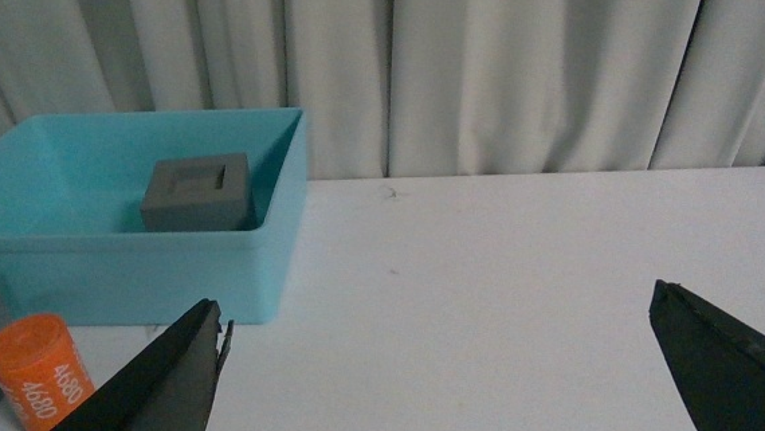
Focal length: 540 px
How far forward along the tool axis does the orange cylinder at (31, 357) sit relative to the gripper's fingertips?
15.9 cm
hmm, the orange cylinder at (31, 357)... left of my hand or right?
left
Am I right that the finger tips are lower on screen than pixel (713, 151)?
yes
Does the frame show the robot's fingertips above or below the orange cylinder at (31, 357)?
above
